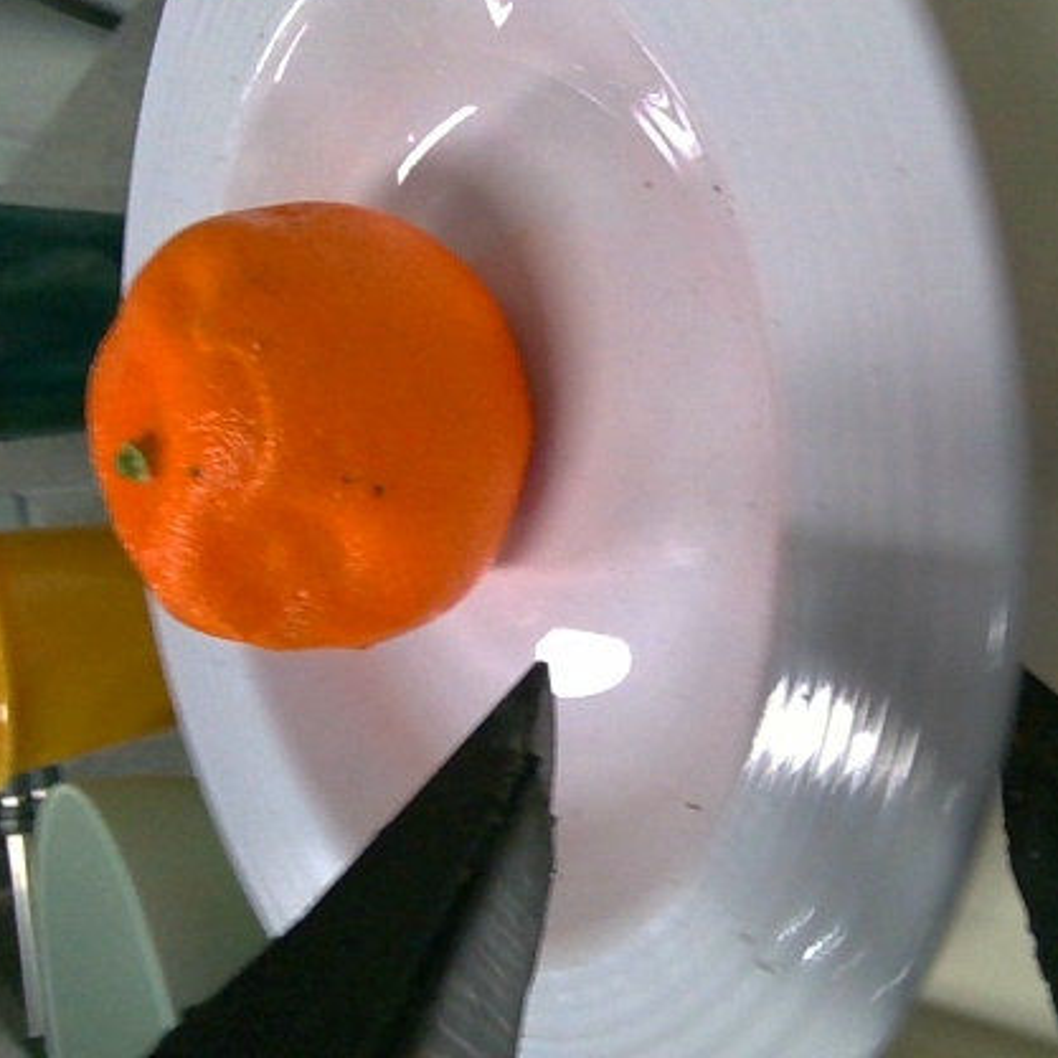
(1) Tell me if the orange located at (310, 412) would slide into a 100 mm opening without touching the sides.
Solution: yes
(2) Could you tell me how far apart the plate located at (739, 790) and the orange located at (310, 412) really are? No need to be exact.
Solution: The plate located at (739, 790) and the orange located at (310, 412) sit about 78 mm from each other.
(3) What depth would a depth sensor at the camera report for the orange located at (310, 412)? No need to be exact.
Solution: The scene depth at the orange located at (310, 412) is 142 mm.
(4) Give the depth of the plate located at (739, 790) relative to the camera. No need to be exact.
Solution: The plate located at (739, 790) appears at a camera distance of 117 mm.
